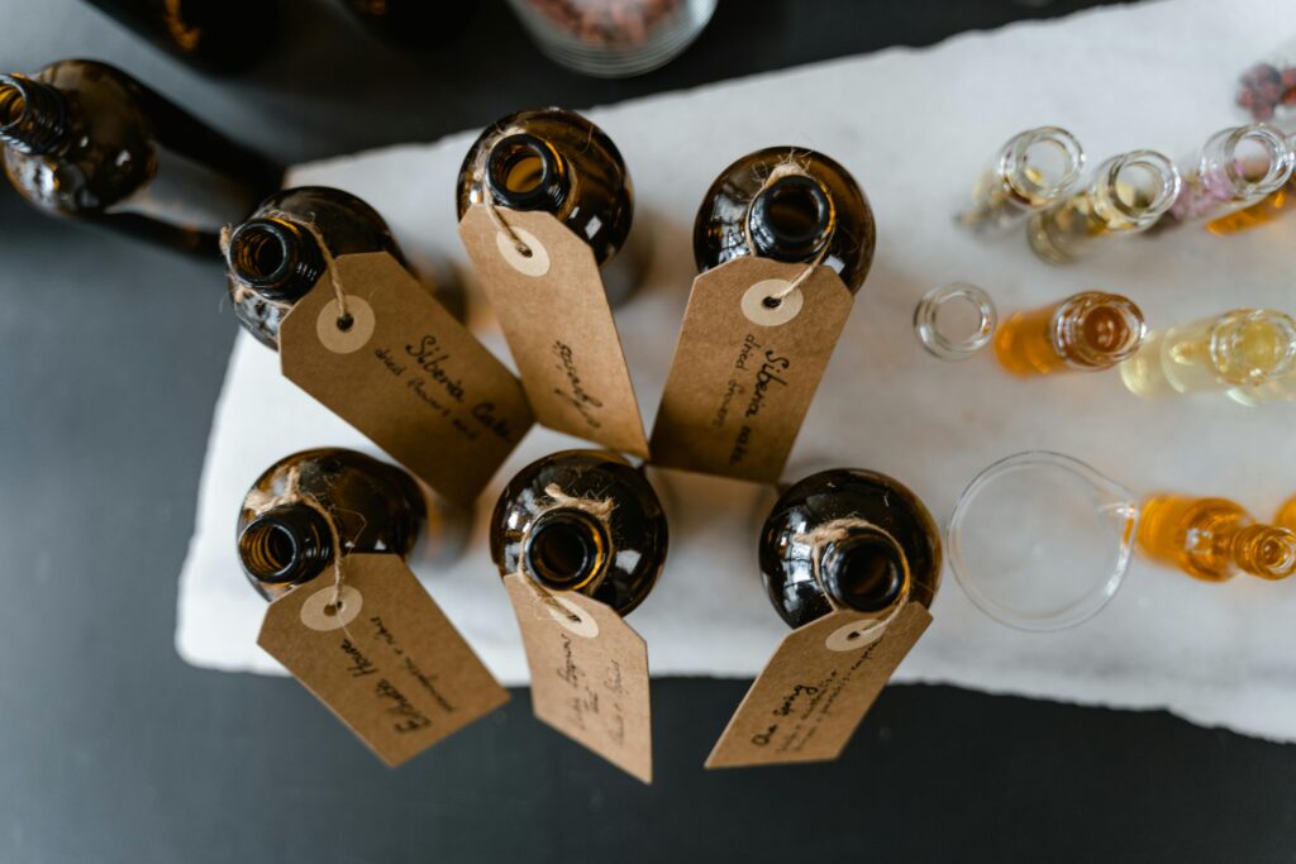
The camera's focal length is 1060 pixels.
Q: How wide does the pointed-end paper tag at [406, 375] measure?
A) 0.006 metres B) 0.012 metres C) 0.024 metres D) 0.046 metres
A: D
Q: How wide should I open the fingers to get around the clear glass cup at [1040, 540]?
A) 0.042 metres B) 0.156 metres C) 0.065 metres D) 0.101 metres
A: C
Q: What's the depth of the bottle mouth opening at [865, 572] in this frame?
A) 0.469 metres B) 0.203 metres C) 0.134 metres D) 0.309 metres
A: D
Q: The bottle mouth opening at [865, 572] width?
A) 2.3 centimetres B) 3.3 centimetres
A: A
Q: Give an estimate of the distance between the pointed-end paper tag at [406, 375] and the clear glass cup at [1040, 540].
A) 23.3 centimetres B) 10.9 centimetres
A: A
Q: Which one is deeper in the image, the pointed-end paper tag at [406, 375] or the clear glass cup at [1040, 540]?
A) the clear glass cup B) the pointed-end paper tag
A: A
